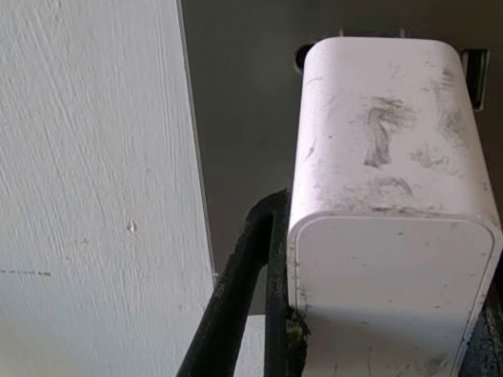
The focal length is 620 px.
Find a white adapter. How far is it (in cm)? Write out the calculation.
Pixel: (393, 243)
Edge pixels: (289, 225), (502, 233)
Apparent size = sqrt((502 - 289)**2 + (233 - 225)**2) = 213 px
Real size ~ 3.0 cm
Distance from the camera = focal length * real size / apparent size = 620 * 3.0 / 213 = 8.7 cm
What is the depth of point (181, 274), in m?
0.163
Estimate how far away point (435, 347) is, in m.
0.105
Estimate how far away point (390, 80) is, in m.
0.105
